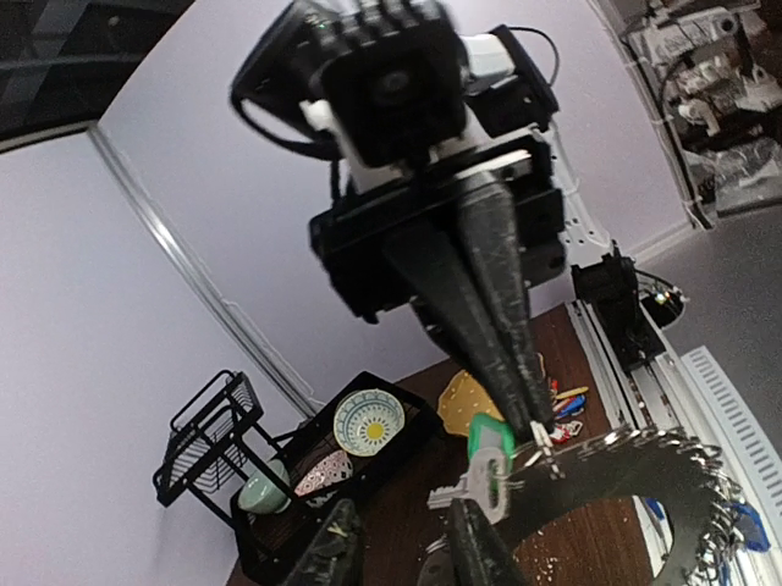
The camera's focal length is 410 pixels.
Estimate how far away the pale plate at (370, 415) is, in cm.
70.6
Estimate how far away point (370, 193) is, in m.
0.152
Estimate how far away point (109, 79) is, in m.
2.507
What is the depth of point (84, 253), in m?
0.675
